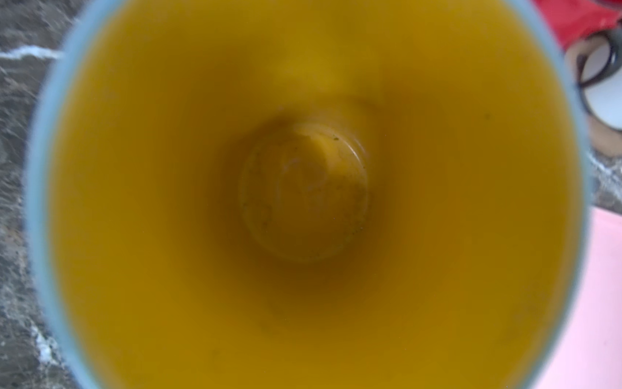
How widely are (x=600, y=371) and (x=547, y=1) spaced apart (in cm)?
30.2

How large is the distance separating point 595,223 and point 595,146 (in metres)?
0.075

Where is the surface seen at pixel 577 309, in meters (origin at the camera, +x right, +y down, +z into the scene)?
(0.252, 0.101, 0.226)

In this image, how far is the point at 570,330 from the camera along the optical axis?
0.223m

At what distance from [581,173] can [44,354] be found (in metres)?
0.301

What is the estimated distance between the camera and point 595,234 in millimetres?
234

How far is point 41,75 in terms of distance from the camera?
19.9 cm

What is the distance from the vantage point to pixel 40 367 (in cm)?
18.2

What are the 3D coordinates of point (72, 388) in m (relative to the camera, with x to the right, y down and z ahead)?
(-0.173, 0.132, 0.183)

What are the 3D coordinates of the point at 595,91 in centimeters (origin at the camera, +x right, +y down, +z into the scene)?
(27.6, -9.4, 23.2)

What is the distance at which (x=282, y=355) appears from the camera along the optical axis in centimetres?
6.5

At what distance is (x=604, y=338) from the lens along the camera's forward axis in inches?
8.87

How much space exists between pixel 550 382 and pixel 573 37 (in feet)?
0.881

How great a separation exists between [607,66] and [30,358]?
44.8 centimetres

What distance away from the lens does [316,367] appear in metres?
0.063

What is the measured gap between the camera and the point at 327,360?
65 mm

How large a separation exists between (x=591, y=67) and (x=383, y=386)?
0.379m

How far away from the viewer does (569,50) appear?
0.250 metres
